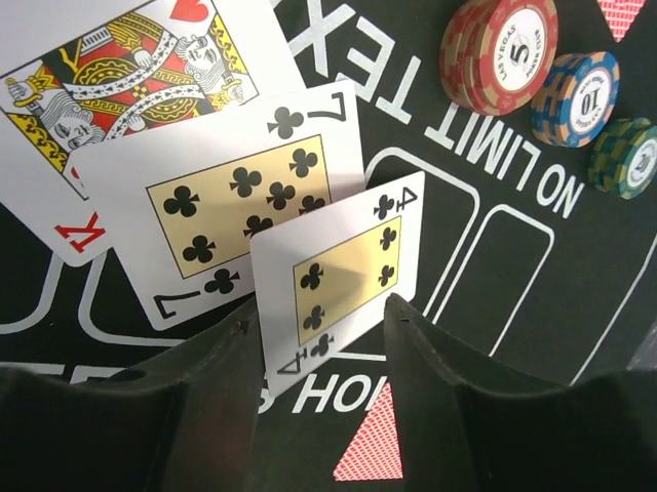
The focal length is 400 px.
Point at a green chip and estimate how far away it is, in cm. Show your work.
Location: (626, 154)
Edges: (622, 119), (622, 198)
Size in the image = 198 - 119 = 79 px
Actual size ≈ 4.2 cm
Distance from the camera = focal length × actual size / size in the image = 400 × 4.2 / 79 = 21.3 cm
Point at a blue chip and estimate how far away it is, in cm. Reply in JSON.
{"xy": [580, 97], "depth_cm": 17.2}
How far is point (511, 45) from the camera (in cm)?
13.7
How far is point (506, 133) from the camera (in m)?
0.182
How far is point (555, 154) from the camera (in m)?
0.206
